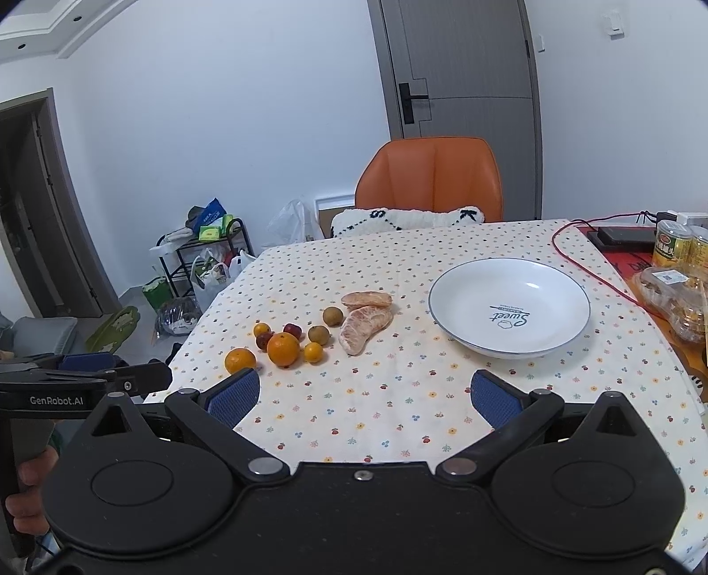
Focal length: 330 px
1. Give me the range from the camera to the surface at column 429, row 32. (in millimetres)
1336
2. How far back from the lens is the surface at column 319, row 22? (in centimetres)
134.8
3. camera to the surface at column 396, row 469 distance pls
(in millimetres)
57
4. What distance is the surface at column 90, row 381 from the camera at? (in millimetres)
126
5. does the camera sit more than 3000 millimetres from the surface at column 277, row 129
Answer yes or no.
no
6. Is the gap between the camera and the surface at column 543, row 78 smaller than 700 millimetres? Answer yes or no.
no
